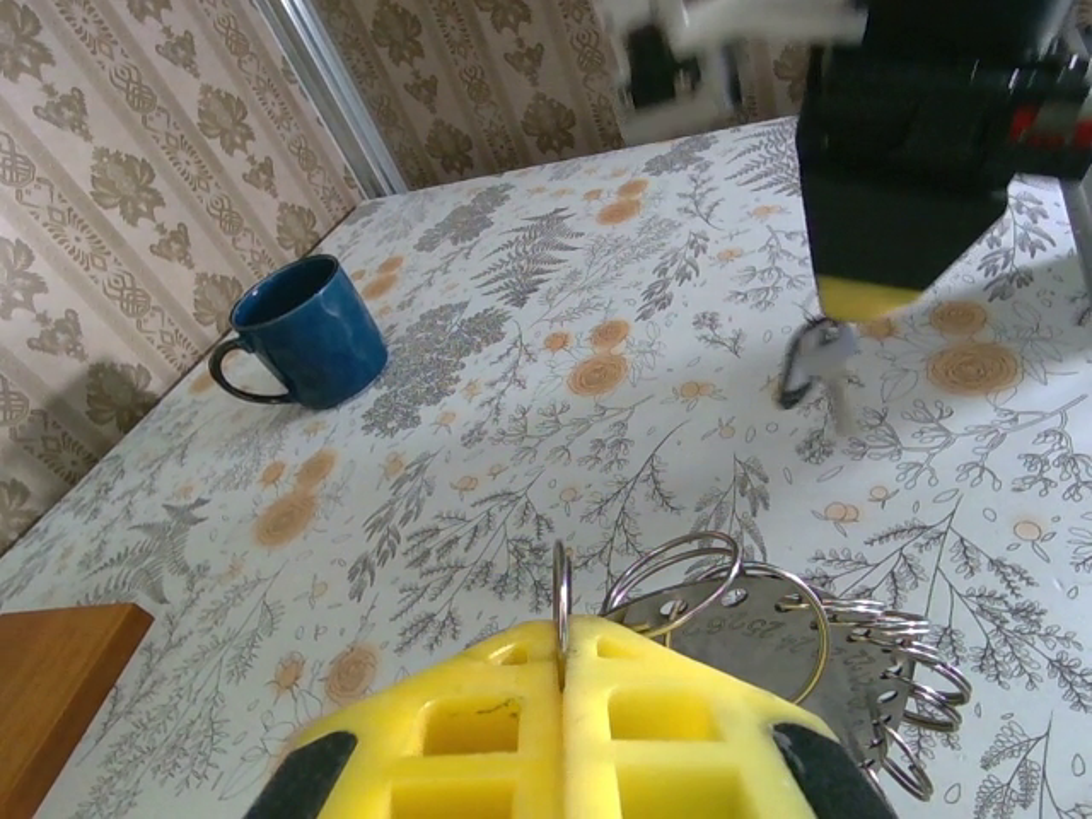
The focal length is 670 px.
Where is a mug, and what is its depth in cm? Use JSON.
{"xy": [301, 319], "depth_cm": 45.0}
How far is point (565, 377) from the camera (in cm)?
43.1
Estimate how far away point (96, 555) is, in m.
0.47
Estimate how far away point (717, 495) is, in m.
0.32
